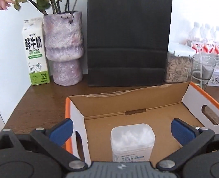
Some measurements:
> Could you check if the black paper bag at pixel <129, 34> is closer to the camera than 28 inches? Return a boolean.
true
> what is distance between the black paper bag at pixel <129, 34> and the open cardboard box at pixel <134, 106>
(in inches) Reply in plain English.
Straight-line distance, the black paper bag at pixel <129, 34> to the open cardboard box at pixel <134, 106>: 8.4 inches.
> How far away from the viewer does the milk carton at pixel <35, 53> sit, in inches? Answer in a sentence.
The milk carton at pixel <35, 53> is at a depth of 18.5 inches.
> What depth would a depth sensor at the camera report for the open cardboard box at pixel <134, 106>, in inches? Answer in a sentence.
From the lens, the open cardboard box at pixel <134, 106> is about 15.3 inches away.
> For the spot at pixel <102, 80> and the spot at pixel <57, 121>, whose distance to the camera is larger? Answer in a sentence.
In terms of distance to the camera, between the spot at pixel <102, 80> and the spot at pixel <57, 121> the larger belongs to the spot at pixel <102, 80>.
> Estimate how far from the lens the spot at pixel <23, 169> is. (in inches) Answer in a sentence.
From the lens, the spot at pixel <23, 169> is about 2.1 inches away.
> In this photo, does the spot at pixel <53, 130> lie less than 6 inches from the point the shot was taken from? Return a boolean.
true
